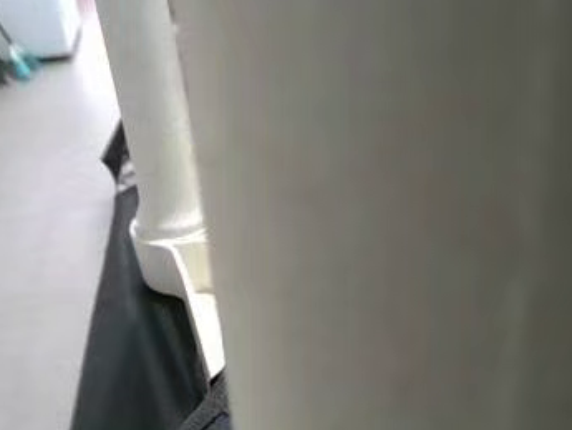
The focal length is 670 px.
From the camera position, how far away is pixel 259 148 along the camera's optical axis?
1.95 inches

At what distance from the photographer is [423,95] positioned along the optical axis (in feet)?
0.140

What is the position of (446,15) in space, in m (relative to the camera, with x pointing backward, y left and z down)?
(-0.041, -0.010, -0.012)

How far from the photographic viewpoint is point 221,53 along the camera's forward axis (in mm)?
49

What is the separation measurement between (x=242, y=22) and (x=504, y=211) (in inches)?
0.86

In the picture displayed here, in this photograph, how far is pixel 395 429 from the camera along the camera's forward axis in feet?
0.167

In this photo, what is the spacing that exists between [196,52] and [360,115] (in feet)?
0.048

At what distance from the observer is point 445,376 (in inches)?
1.89

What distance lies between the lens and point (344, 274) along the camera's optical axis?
1.91 inches

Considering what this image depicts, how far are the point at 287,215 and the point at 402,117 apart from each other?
0.038 feet

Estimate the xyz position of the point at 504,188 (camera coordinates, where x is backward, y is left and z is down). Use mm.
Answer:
(-42, -14, -2)

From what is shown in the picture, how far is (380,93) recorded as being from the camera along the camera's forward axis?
0.044 m

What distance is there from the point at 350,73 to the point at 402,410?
0.025 m

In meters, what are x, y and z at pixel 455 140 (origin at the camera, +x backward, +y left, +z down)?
(-0.043, -0.011, -0.005)

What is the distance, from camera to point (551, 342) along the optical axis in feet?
0.148

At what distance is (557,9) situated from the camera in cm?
3.9

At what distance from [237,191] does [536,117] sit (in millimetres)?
23
